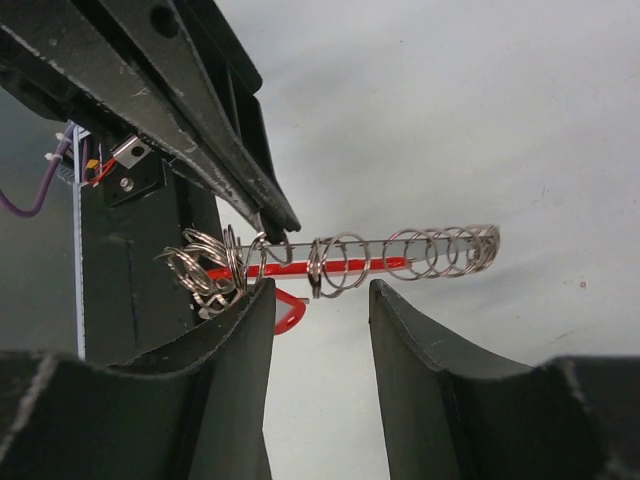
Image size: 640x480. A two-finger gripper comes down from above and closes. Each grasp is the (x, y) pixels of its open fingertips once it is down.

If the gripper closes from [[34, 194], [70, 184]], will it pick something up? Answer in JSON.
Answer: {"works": true}

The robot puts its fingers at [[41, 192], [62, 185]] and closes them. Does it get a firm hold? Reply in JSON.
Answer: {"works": true}

